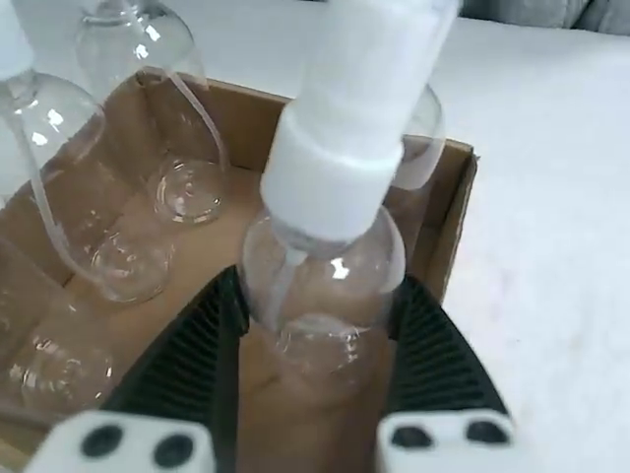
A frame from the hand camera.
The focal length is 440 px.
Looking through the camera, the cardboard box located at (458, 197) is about 17.1 centimeters away.
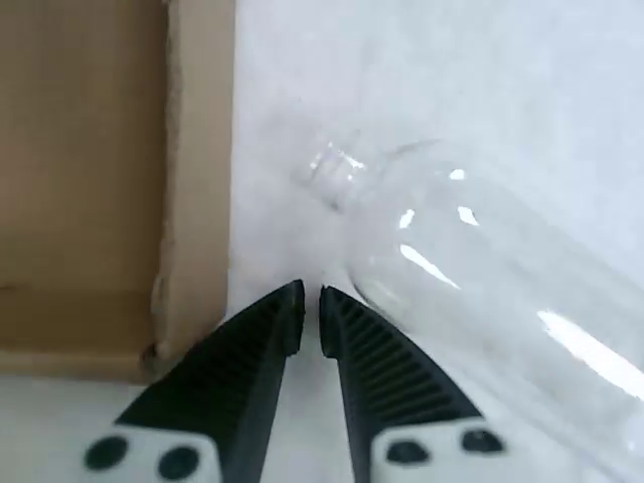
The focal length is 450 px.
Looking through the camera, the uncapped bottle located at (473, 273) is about 14.5 centimeters away.
